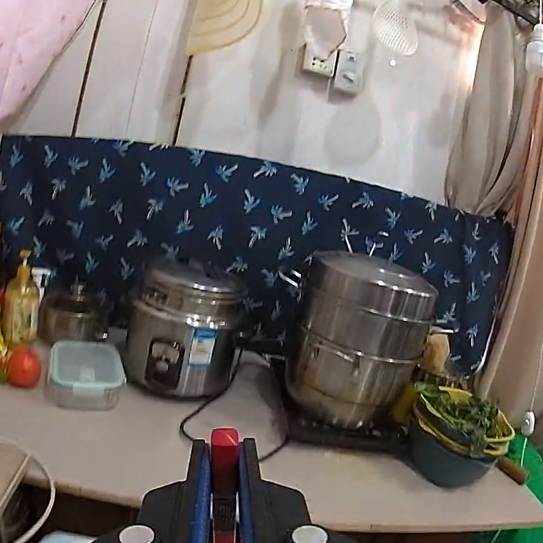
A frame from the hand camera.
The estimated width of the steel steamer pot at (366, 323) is 27.1 cm.
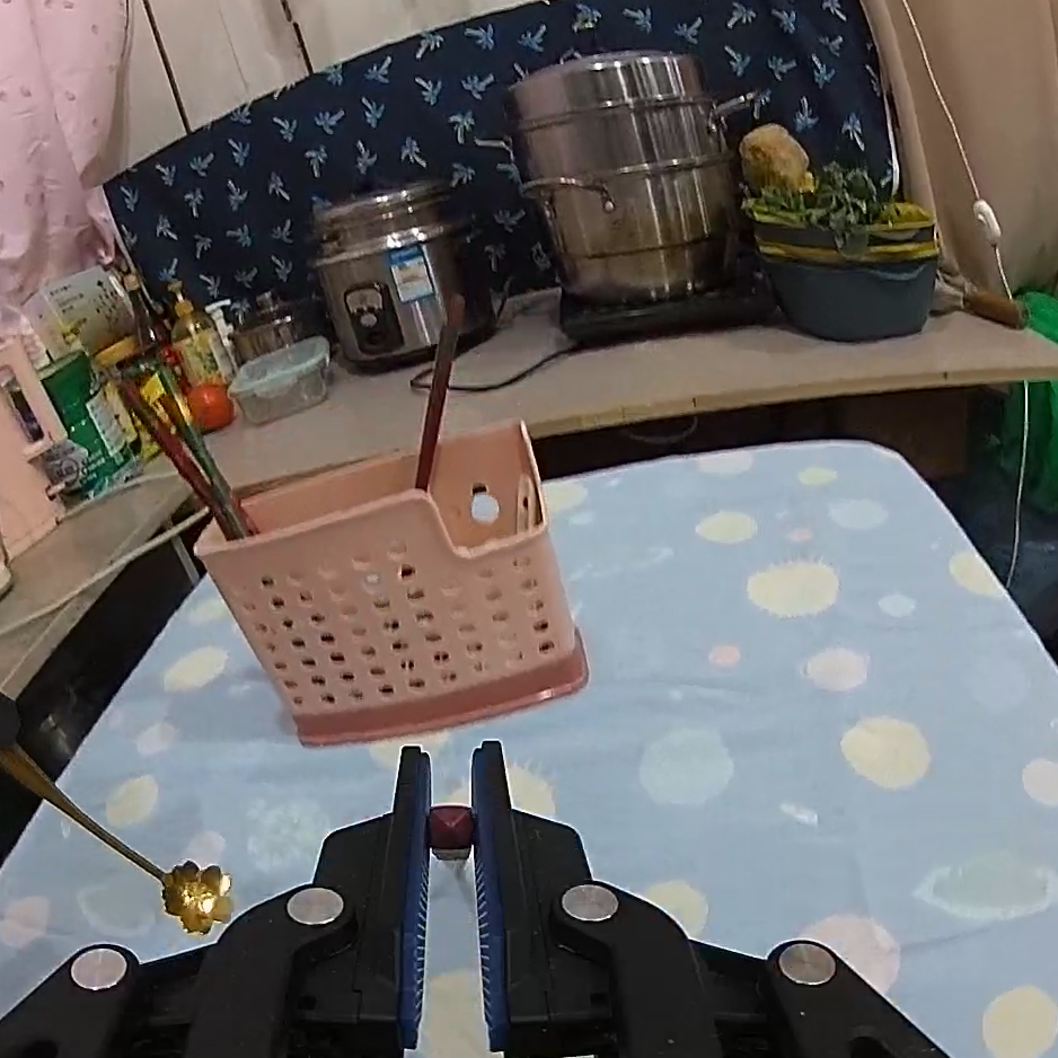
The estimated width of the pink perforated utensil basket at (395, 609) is 17.9 cm.
